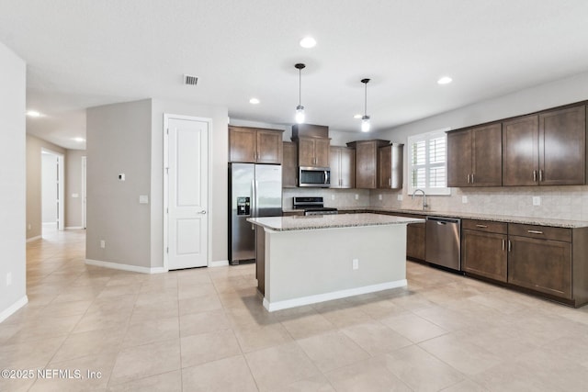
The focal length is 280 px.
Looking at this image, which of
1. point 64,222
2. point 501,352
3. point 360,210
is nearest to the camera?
point 501,352

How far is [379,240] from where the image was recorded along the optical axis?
3604mm

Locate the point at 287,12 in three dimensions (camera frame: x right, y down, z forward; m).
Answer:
(-0.05, -1.44, 2.23)

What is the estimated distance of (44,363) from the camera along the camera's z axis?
2.05 metres

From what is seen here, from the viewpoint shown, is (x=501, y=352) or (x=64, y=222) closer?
(x=501, y=352)

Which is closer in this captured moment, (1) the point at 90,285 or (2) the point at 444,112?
(1) the point at 90,285

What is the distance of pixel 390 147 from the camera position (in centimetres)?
597

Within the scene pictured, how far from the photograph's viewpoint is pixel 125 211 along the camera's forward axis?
452 centimetres

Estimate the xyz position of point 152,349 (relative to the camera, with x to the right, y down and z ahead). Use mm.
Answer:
(-1110, 1208, 2242)

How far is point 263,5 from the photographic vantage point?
214 cm

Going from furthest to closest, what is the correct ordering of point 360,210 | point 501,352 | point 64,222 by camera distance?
point 64,222, point 360,210, point 501,352

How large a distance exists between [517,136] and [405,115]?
6.14ft

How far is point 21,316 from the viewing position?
2.79 meters

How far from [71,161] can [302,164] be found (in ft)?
27.0

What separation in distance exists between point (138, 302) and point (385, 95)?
4.20 meters

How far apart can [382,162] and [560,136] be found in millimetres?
3046

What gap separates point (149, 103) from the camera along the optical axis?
438 cm

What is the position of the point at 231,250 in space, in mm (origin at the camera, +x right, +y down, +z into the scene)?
(-1065, 918, 4820)

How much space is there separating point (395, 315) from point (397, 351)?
0.68m

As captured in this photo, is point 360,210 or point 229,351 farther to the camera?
point 360,210

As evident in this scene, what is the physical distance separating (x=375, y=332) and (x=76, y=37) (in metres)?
3.79

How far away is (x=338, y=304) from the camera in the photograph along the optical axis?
3146mm

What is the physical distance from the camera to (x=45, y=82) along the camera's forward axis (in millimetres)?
3639
